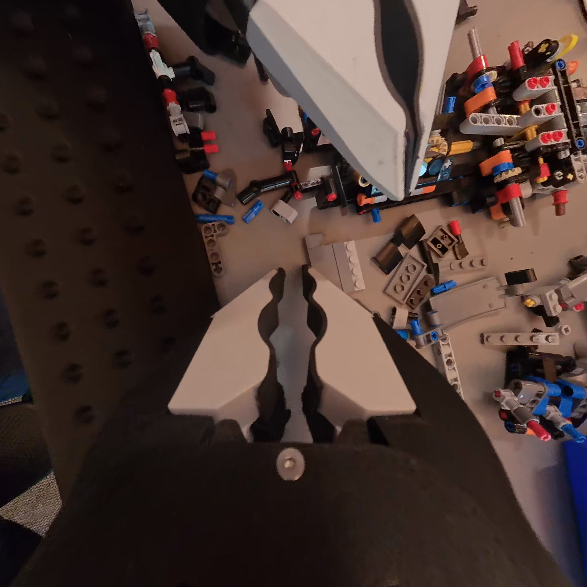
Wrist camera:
Query: Compute the depth of the surface at 408,529 in camera coordinates. I need it in centimeters. Roughly is fine. Leave out the unit.
Result: 4
Query: Estimate the extra distance from the camera to the surface at 542,378 compared with the surface at 4,283. I need it in centimeters. Roughly is fine. Leave out the unit.
Result: 3
Query: What depth would a depth sensor at the camera report for the surface at 328,345 (centimeters)? Roughly is fine. Leave out the unit.
Result: 8
Query: Report the depth value at the surface at 304,153. I need it in centimeters. Roughly is fine. Leave out the unit.
Result: 16
Query: Camera-to-surface at 406,125 range (centimeters)? Roughly is fine. Leave out the unit.
Result: 7
